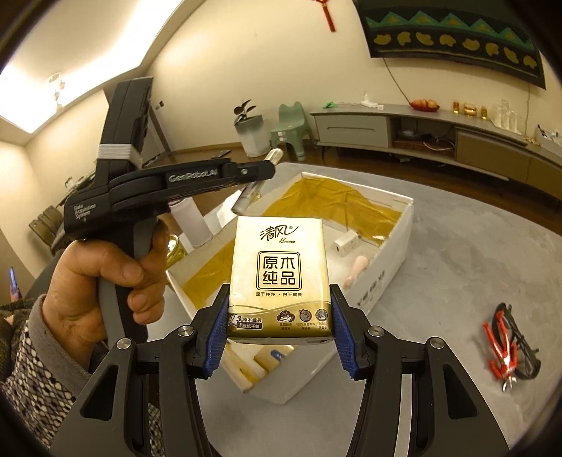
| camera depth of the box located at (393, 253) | 0.247 metres. |
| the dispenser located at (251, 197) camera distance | 0.202 metres. |
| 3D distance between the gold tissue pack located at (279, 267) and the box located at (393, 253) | 0.199 metres. |
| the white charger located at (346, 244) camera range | 0.362 metres. |
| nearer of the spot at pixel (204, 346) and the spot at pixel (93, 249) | The spot at pixel (204, 346). |
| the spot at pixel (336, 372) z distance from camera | 0.229 metres. |
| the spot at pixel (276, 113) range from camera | 2.123 metres. |
